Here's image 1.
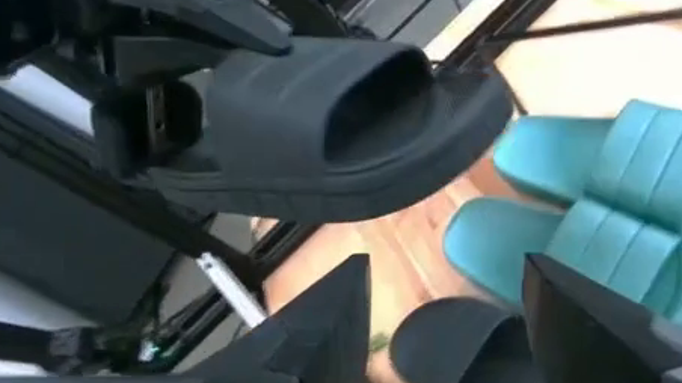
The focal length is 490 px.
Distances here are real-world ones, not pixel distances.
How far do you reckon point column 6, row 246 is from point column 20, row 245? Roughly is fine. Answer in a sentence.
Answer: The distance separating point column 6, row 246 and point column 20, row 245 is roughly 6 cm.
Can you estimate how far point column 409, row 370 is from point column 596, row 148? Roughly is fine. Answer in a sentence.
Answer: Point column 409, row 370 lies at a distance from point column 596, row 148 of about 24 cm.
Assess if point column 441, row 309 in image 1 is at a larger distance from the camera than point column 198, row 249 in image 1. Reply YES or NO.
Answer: NO.
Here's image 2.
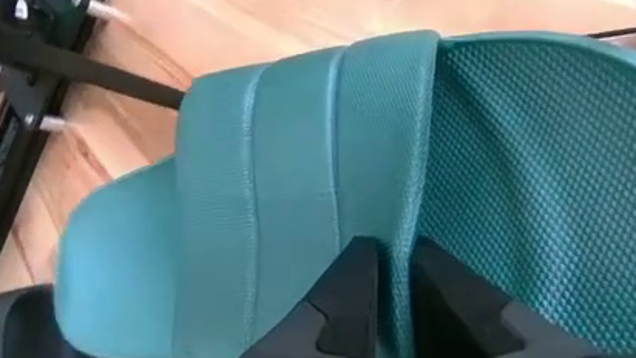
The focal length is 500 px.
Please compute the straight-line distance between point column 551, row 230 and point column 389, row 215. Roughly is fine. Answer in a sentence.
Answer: A straight line from point column 551, row 230 to point column 389, row 215 would be 3 cm long.
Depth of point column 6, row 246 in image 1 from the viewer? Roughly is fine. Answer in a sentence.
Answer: From the lens, point column 6, row 246 in image 1 is about 289 cm away.
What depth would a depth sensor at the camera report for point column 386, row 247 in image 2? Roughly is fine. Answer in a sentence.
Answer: Measured from the camera, point column 386, row 247 in image 2 is 10 cm away.
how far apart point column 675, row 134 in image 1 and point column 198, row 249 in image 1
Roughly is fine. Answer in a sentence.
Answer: The Euclidean distance from point column 675, row 134 in image 1 to point column 198, row 249 in image 1 measures 63 cm.
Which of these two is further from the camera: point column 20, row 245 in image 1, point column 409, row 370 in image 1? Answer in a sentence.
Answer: Between point column 20, row 245 in image 1 and point column 409, row 370 in image 1, the object deeper in the scene is point column 20, row 245 in image 1.
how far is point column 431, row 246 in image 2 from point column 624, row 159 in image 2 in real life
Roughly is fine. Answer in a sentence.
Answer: The actual distance between point column 624, row 159 in image 2 and point column 431, row 246 in image 2 is close to 4 cm.
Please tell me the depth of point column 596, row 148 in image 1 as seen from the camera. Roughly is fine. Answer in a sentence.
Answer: Seen from the camera, point column 596, row 148 in image 1 lies at a depth of 38 cm.
